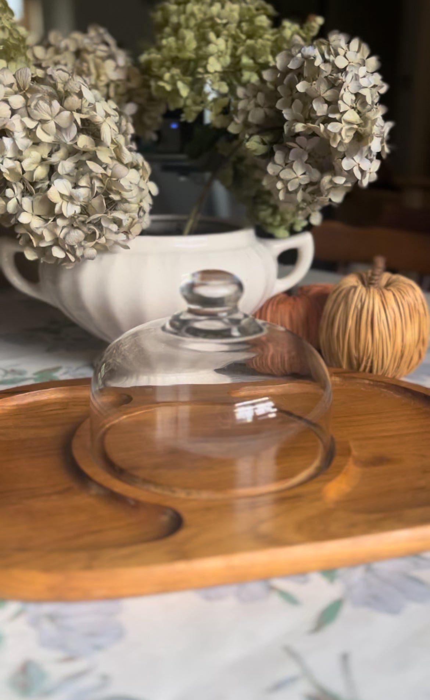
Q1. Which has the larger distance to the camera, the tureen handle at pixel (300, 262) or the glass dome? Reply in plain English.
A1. I think the tureen handle.

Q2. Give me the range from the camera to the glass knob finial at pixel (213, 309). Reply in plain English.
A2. About 627 mm.

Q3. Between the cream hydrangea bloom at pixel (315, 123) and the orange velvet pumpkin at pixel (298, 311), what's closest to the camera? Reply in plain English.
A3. The cream hydrangea bloom is nearer.

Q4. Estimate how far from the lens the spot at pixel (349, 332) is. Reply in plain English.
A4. It's 738 mm away.

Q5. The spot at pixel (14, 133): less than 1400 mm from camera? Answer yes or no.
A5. Yes.

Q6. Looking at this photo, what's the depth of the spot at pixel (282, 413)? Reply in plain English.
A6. Roughly 599 mm.

